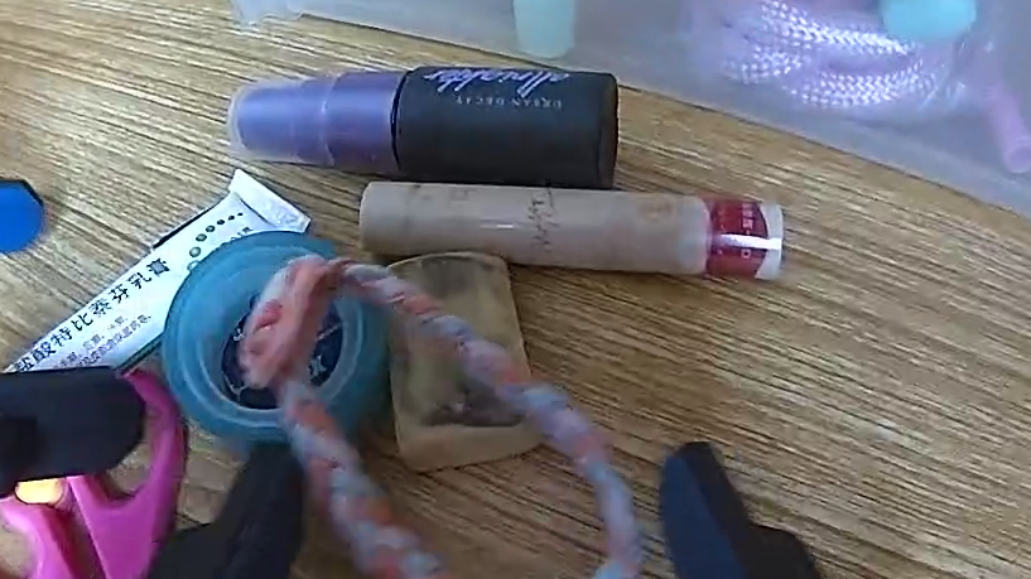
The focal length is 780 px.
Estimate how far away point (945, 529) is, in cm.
11.3
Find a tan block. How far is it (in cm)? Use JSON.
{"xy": [444, 376], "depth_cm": 13.0}
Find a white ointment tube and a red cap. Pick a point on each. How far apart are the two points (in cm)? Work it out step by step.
White ointment tube: at (140, 304), depth: about 13.6 cm
Red cap: at (745, 240), depth: about 13.9 cm
Gap in the image plane: about 11.3 cm
Depth gap = 13.9 - 13.6 = 0.3 cm
Distance = sqrt(gap in the image plane^2 + depth gap^2) = sqrt(11.3^2 + 0.3^2) = 11.3 cm
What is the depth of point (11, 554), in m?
0.124
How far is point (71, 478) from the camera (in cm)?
12.6
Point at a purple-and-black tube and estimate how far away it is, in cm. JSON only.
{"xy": [430, 121], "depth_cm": 15.6}
